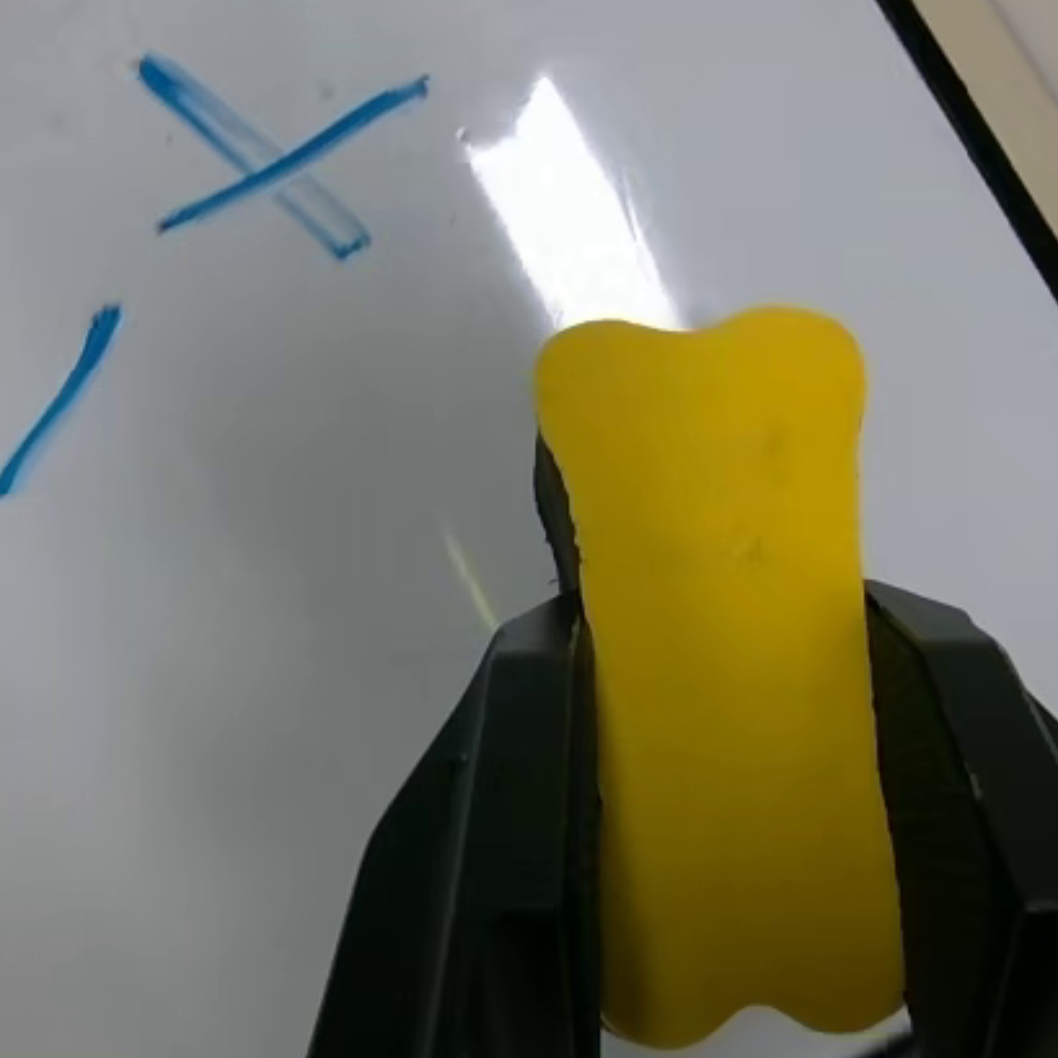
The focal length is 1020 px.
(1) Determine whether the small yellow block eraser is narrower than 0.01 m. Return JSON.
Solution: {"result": false}
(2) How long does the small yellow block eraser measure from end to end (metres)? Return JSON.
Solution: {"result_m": 0.057}
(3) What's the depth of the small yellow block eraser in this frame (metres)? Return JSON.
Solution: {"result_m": 0.091}
